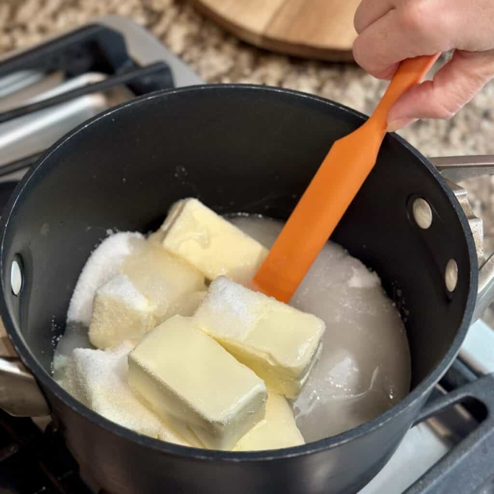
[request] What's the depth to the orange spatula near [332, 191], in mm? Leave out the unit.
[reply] 553
